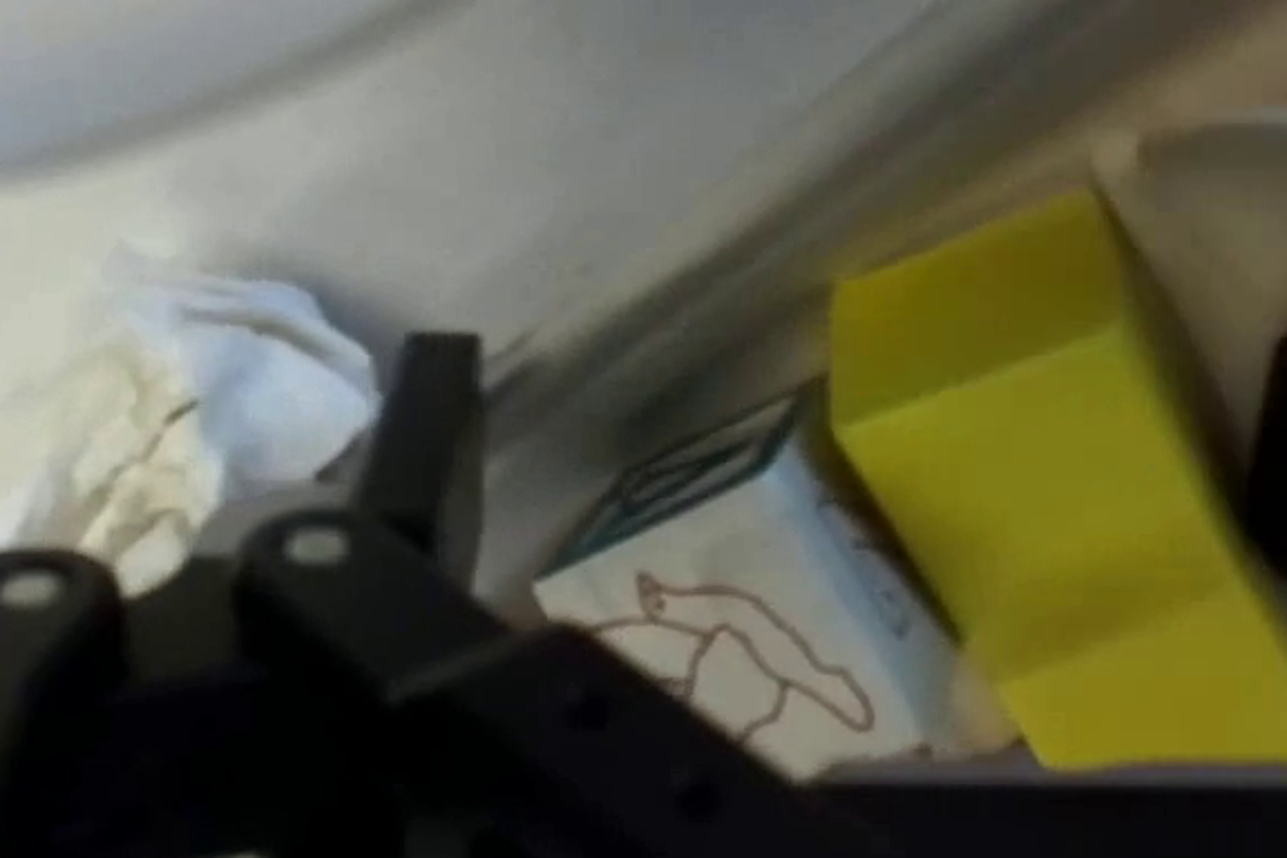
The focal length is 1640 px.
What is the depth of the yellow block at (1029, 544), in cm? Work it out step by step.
Actual size ~ 2.8 cm
Edges: (927, 589), (1210, 467)
Apparent size = sqrt((1210 - 927)**2 + (589 - 467)**2) = 308 px
Distance = focal length * actual size / apparent size = 1640 * 2.8 / 308 = 14.9 cm
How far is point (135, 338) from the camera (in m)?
0.18
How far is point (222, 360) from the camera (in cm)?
18.0
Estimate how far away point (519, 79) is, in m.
0.17
